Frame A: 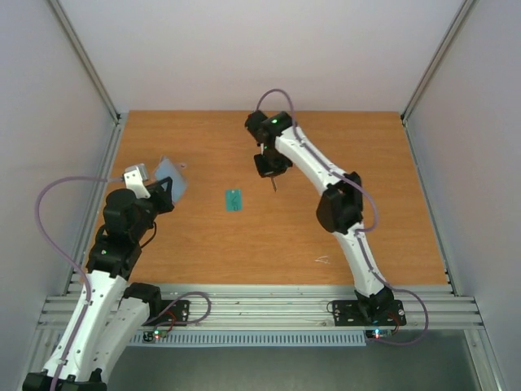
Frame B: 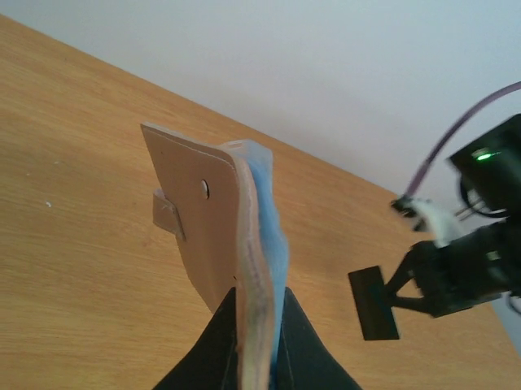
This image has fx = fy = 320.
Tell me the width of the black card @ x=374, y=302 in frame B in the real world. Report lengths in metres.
0.038
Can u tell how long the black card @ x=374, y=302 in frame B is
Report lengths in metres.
0.081
